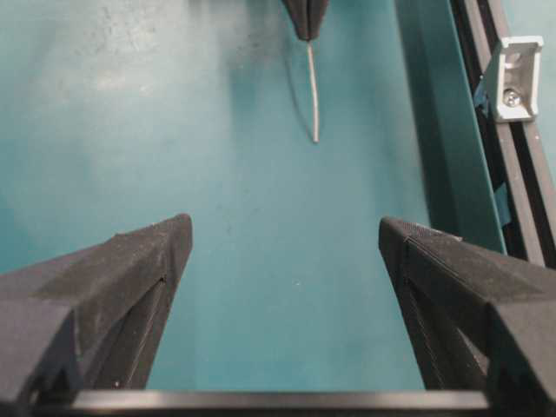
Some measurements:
Distance of the spot at [339, 303] relative to the spot at [473, 43], in mm? A rough figure will do. 151
Distance of the spot at [20, 17] relative to the spot at [499, 144], in mm? A rough figure will do. 297
Distance of the spot at [132, 220] relative to the spot at [387, 340], in mm? A rough figure will do. 138
